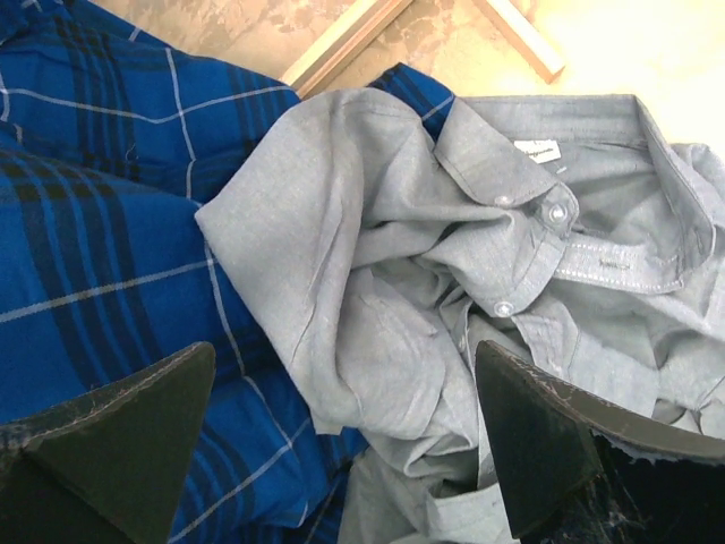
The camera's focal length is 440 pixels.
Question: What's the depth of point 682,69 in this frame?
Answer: About 0.332 m

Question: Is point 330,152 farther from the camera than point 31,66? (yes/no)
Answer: No

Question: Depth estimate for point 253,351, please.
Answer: About 0.268 m

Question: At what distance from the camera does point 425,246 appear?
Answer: About 0.280 m

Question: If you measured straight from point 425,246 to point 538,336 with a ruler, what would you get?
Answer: About 0.088 m

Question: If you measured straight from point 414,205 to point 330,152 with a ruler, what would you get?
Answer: About 0.062 m

